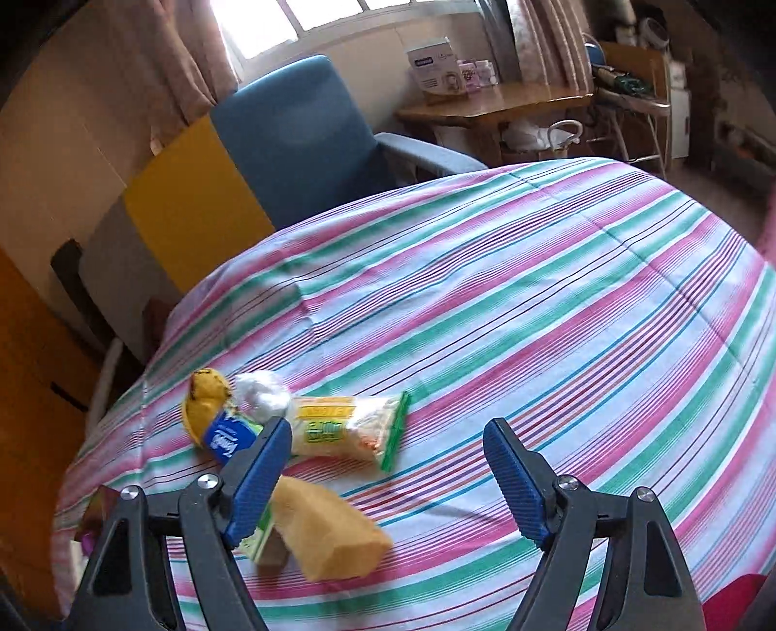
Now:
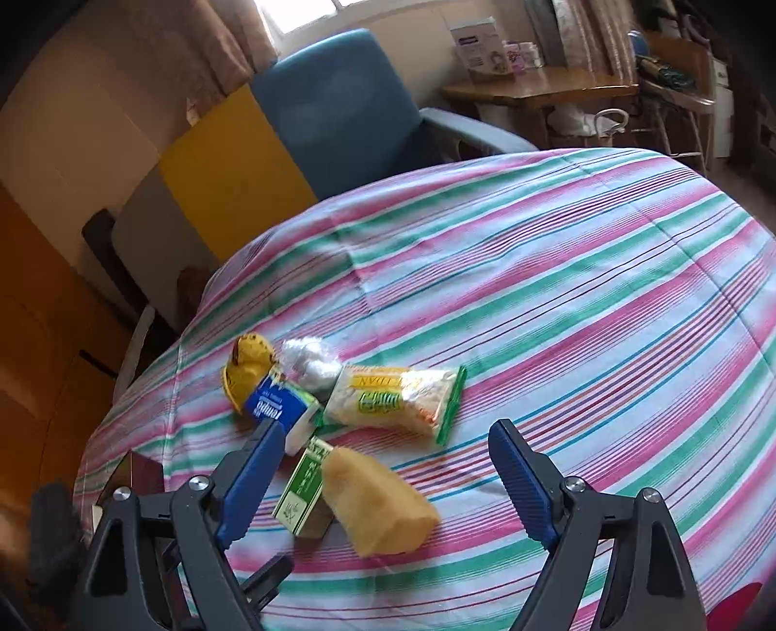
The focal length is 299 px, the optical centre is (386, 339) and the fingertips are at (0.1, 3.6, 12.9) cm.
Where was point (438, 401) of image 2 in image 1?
[380, 428]
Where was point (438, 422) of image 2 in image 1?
[382, 449]
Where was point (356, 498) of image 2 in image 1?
[305, 526]
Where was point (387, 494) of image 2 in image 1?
[338, 521]
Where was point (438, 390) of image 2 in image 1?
[380, 418]
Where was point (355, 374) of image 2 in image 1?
[302, 405]
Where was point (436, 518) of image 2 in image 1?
[388, 542]
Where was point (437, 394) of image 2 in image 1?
[379, 422]
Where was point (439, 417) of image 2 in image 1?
[382, 444]
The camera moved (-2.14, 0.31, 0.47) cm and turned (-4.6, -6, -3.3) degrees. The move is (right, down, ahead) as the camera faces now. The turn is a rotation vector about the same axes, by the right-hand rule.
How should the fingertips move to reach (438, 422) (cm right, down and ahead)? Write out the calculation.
Match in image 1: (382, 449)
Lens distortion: too large to triangulate
Depth ≈ 19.2 cm
Right of the camera ≈ 3.5 cm
Down from the camera ≈ 5.6 cm
From the fingertips = (right, down, depth) − fingertips = (3.5, 5.6, 19.2) − (0.1, 3.6, 12.9) = (3.4, 2.0, 6.3) cm
Would the fingertips close on that exact spot? no
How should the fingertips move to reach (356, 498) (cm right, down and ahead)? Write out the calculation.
Match in image 1: (305, 526)
Lens distortion: too large to triangulate
Depth ≈ 14.6 cm
Right of the camera ≈ -1.6 cm
Down from the camera ≈ 8.7 cm
From the fingertips = (right, down, depth) − fingertips = (-1.6, 8.7, 14.6) − (0.1, 3.6, 12.9) = (-1.7, 5.1, 1.7) cm
Would the fingertips close on that exact spot? no
